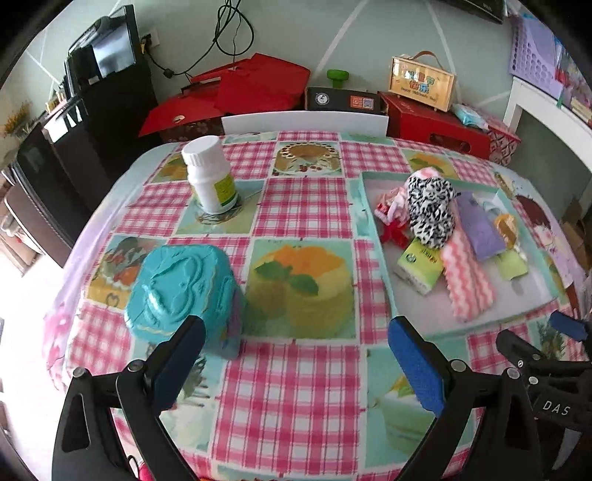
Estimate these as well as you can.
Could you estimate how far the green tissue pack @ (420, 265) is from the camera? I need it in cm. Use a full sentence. The estimated depth of the green tissue pack @ (420, 265) from the camera is 20.2 centimetres.
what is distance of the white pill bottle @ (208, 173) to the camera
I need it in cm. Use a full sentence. The white pill bottle @ (208, 173) lies at roughly 24.8 centimetres from the camera.
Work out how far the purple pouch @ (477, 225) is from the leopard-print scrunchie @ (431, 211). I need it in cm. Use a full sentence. The 3D distance between the purple pouch @ (477, 225) and the leopard-print scrunchie @ (431, 211) comes to 9.8 centimetres.
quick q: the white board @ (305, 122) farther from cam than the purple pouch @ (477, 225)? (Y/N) Y.
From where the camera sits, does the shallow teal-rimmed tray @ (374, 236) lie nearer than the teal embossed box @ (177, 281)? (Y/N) N.
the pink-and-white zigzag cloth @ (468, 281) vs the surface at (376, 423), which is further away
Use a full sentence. Given the pink-and-white zigzag cloth @ (468, 281) and the surface at (376, 423), the farther one from the lens is the pink-and-white zigzag cloth @ (468, 281).
